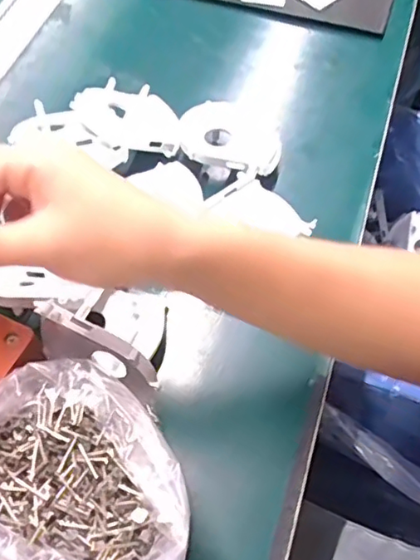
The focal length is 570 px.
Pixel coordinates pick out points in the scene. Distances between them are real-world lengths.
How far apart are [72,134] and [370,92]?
27.0cm

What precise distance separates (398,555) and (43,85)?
52.5 cm

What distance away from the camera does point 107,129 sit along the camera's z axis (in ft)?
1.484

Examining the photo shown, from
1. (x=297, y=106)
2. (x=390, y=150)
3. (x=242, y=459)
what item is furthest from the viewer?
(x=390, y=150)

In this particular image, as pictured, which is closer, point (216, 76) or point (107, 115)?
point (107, 115)

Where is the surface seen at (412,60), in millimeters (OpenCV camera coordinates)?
(326, -353, 945)

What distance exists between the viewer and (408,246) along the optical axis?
2.762ft

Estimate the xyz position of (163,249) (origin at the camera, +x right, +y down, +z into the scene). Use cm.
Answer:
(-2.0, -1.3, 25.4)

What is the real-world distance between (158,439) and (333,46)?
0.431m

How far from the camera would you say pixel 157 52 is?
55.8 centimetres

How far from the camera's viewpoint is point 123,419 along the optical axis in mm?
277

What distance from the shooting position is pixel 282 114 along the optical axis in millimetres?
508

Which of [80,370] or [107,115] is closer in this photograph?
[80,370]

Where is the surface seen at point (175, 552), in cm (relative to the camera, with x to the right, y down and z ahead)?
(-1.4, 11.4, 23.5)

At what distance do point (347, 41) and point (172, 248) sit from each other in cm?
40.4

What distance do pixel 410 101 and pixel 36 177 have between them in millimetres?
903

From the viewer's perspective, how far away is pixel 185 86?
545 millimetres

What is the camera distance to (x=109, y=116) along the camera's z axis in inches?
17.90

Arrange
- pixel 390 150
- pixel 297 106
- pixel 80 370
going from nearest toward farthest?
pixel 80 370 → pixel 297 106 → pixel 390 150

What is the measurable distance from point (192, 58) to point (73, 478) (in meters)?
0.427

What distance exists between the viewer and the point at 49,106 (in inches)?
20.14

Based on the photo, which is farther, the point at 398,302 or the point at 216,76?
the point at 216,76

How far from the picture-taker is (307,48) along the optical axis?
1.811 feet
